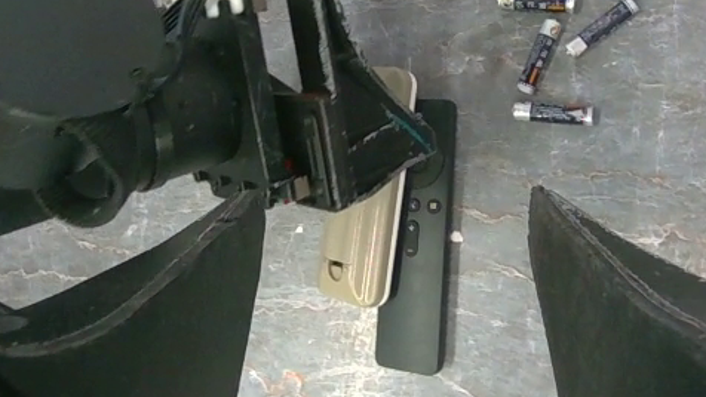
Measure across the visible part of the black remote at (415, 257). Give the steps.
Real size ~ 15.1 cm
Endpoints: (407, 371), (427, 99)
Size in pixels = sqrt((427 - 407)**2 + (371 - 99)**2) = 273 px
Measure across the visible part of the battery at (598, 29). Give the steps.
Real size ~ 4.2 cm
Endpoints: (570, 52), (634, 1)
Size in pixels = sqrt((634 - 570)**2 + (52 - 1)**2) = 82 px
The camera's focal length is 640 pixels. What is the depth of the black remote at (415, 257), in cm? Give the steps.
Depth = focal length * real size / size in pixels = 640 * 15.1 / 273 = 35.4 cm
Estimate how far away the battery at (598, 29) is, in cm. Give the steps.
Depth = focal length * real size / size in pixels = 640 * 4.2 / 82 = 32.8 cm
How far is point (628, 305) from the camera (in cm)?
8.5
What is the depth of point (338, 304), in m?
0.380
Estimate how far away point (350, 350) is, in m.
0.374
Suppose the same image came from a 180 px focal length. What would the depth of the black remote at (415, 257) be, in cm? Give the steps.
Depth = focal length * real size / size in pixels = 180 * 15.1 / 273 = 10.0 cm
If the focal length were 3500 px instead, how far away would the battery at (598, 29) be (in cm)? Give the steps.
Depth = focal length * real size / size in pixels = 3500 * 4.2 / 82 = 179.3 cm
